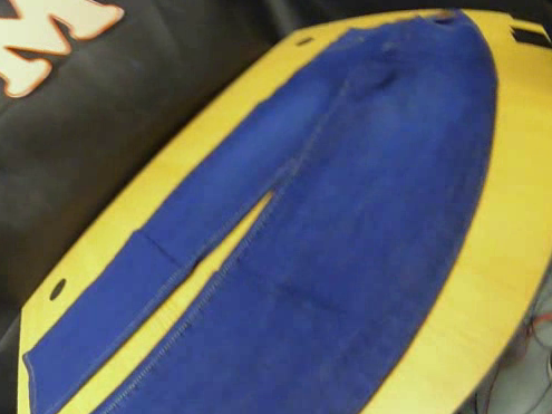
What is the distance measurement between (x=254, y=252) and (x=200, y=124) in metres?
0.53

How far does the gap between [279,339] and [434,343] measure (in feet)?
0.36

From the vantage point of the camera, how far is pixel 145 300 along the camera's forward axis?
35.5cm

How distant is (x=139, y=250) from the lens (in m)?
0.45

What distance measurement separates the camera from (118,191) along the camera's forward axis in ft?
2.38

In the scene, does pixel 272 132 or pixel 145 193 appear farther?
pixel 145 193

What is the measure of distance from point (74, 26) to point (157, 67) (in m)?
0.21

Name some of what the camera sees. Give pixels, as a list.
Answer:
- yellow wooden table (513, 205)
- waist (441, 38)

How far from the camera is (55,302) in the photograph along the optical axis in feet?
1.75

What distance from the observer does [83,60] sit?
0.61 m

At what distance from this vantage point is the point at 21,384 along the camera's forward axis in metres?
0.38

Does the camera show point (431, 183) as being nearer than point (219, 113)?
Yes

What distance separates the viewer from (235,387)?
0.22 metres

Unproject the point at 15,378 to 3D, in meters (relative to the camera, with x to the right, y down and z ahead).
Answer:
(-0.611, 0.457, 0.589)

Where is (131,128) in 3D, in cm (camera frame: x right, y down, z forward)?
(-29.2, -20.2, 71.1)

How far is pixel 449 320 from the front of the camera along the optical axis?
0.601 feet

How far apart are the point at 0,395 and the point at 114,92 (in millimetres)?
875

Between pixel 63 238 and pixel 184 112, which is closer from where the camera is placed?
pixel 63 238
